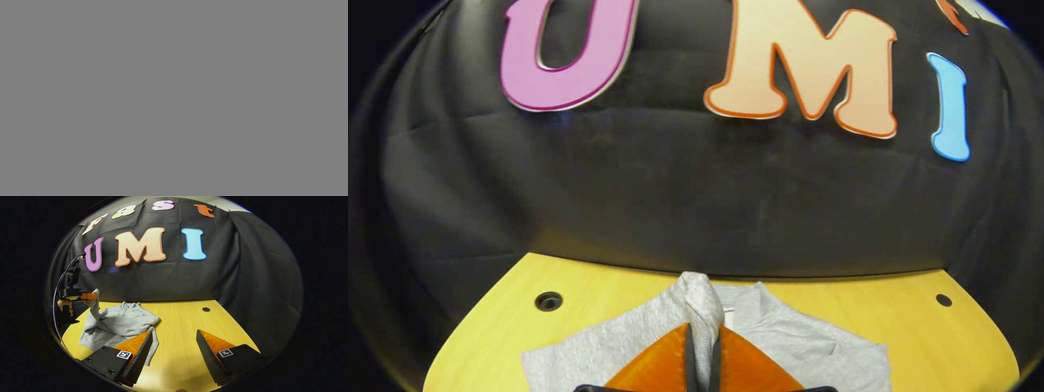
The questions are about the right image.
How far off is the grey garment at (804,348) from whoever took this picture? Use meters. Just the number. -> 0.269
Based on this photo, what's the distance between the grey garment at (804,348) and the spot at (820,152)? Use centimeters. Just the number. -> 35.0
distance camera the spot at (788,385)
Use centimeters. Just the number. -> 6.8
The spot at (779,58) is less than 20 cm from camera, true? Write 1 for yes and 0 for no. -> 0
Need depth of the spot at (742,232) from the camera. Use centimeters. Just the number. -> 44.5
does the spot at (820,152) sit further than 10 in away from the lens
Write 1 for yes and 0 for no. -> 1
